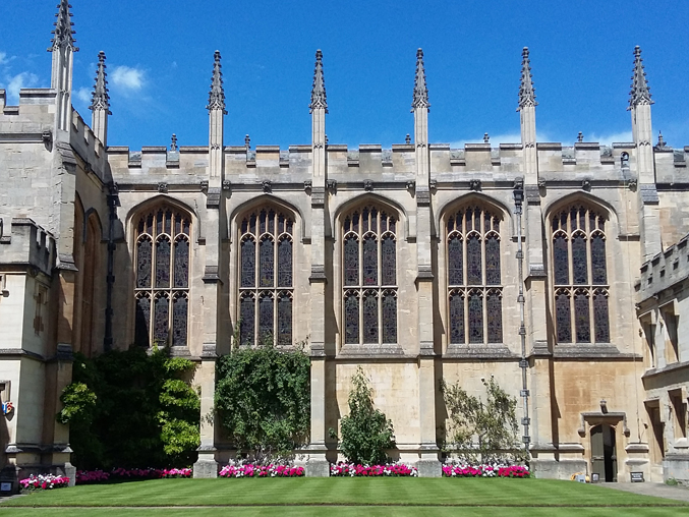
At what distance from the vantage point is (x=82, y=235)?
27079 millimetres

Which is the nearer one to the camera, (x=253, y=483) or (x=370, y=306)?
(x=253, y=483)

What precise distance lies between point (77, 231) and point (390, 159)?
9828 millimetres

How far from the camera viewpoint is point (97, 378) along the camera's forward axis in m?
25.8

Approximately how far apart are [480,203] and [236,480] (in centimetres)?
1149

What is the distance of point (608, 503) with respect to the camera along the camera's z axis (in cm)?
1685

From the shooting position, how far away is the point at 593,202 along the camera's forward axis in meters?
29.0

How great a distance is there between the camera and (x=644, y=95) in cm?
2902

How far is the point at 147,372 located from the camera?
27723 millimetres

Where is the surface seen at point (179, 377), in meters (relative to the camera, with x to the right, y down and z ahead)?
(-5.03, 3.62, 28.22)

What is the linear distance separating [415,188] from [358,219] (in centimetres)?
208

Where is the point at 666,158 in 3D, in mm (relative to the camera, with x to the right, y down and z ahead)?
(10167, -3169, 29013)

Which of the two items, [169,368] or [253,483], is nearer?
[253,483]

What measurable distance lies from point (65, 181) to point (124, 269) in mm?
4982

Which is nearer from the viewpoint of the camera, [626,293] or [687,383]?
[687,383]

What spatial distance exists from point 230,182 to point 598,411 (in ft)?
43.8

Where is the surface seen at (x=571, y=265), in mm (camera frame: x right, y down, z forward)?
(7144, 208, 28936)

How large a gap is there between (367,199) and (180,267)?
20.8 ft

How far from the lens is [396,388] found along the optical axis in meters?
28.2

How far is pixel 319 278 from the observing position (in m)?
28.1

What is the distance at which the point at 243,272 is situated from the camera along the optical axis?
29321mm
